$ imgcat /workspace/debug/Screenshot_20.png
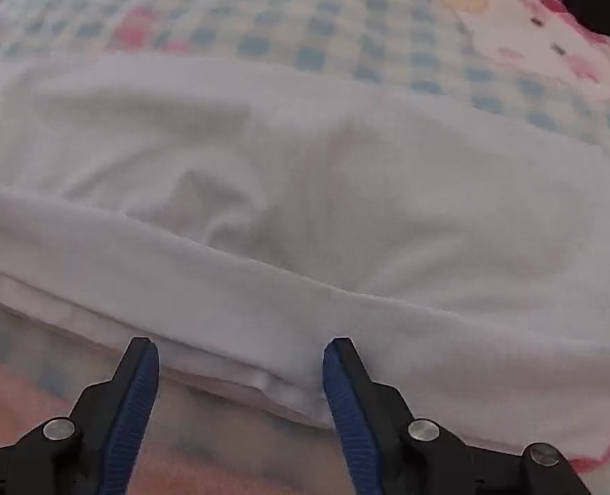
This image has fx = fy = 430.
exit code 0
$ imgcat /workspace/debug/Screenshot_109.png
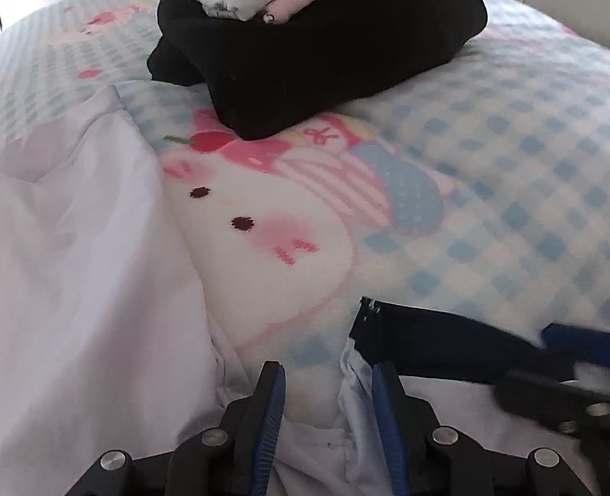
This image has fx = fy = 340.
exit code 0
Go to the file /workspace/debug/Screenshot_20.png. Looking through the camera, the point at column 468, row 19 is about 9.4 in away.
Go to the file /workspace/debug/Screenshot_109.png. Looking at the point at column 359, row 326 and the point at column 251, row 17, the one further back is the point at column 251, row 17.
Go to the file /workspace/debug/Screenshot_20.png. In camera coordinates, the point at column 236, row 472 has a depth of 4.8 in.
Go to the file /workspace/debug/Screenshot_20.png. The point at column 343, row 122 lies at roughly 5.6 in from the camera.
